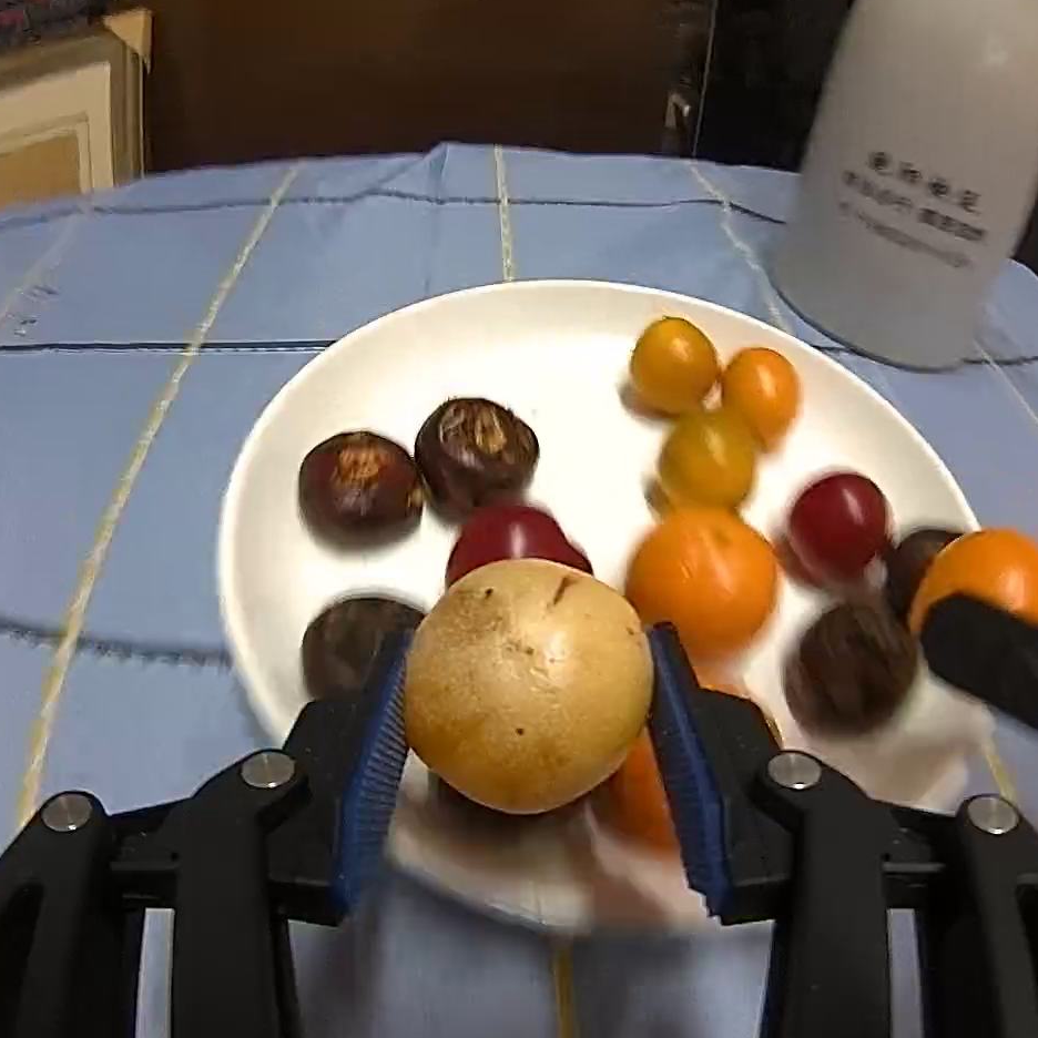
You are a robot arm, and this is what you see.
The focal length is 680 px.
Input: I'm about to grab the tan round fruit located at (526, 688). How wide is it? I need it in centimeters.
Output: 3.9
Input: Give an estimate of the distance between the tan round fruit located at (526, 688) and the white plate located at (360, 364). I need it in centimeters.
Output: 18.6
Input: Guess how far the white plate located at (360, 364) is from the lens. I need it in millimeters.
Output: 253
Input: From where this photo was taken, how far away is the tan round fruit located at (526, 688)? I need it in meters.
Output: 0.094
